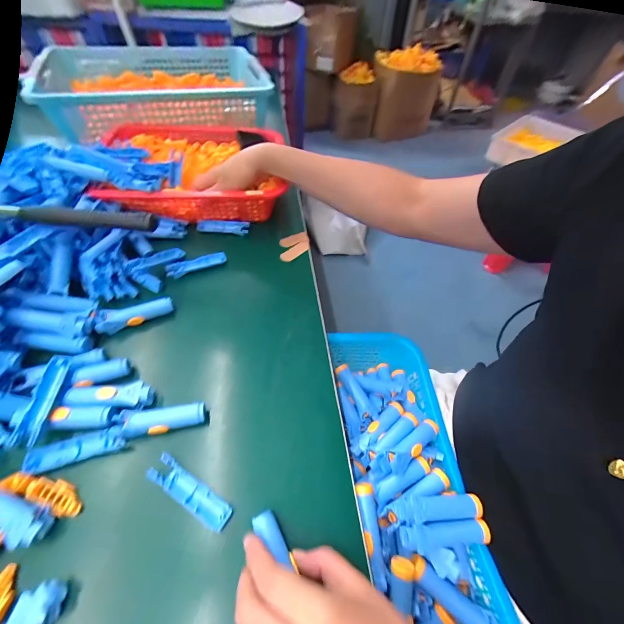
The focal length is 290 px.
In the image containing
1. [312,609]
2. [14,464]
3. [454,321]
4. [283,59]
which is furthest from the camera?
[454,321]

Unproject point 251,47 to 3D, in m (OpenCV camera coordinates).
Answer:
(-0.215, -0.943, 1.030)

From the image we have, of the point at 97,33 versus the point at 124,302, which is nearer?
the point at 124,302

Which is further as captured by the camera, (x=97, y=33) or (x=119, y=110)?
(x=97, y=33)

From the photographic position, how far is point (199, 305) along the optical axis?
42.0 centimetres

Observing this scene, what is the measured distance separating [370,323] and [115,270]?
1150mm

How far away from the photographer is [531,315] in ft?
1.953

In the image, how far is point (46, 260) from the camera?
34.1 cm

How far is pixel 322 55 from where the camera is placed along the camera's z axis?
1522 mm

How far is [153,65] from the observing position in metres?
0.605

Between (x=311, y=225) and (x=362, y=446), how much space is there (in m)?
1.191

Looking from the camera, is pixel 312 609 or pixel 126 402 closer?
pixel 312 609

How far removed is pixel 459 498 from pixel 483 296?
47.76 inches

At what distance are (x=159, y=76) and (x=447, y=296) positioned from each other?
125.0 centimetres

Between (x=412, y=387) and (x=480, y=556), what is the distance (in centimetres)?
17.3

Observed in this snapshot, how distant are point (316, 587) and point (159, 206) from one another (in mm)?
449

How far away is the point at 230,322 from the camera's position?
44.0 centimetres

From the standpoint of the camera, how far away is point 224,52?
626 millimetres

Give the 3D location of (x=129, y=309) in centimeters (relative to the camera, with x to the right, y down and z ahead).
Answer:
(-20.5, -0.2, 32.8)

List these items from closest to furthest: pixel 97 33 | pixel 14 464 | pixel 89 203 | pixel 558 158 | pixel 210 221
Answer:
pixel 558 158 → pixel 14 464 → pixel 89 203 → pixel 210 221 → pixel 97 33

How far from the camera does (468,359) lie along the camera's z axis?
4.446ft

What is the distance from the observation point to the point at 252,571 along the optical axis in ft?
0.635

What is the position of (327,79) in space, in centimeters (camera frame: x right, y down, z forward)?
(10.4, -158.5, 196.5)
